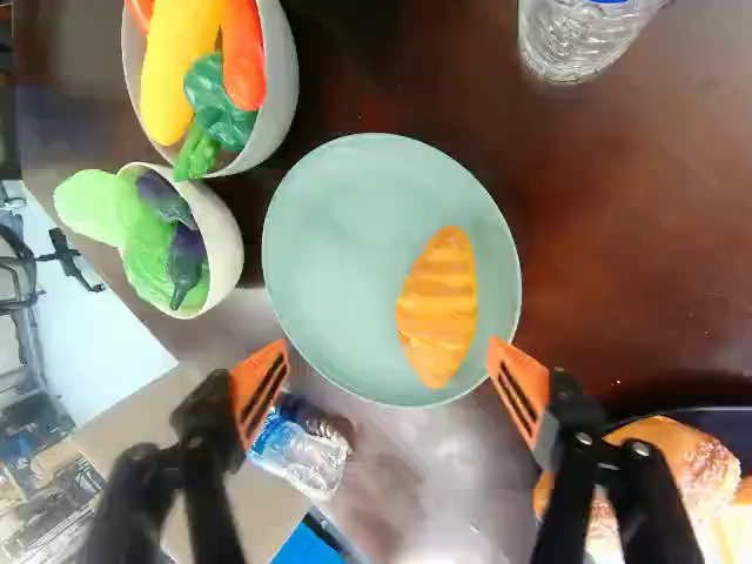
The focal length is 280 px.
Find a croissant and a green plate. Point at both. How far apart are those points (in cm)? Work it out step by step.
Croissant: pixel (441, 307), depth ≈ 21.1 cm
Green plate: pixel (323, 275), depth ≈ 28.9 cm
Difference across the image ≈ 11.0 cm
Depth difference = 28.9 - 21.1 = 7.8 cm
Total distance = √(difference across the image² + depth difference²) = √(11.0² + 7.8²) = 13.5 cm
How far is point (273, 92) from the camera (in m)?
0.196
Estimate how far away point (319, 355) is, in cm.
31.6
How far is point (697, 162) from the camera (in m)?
0.158
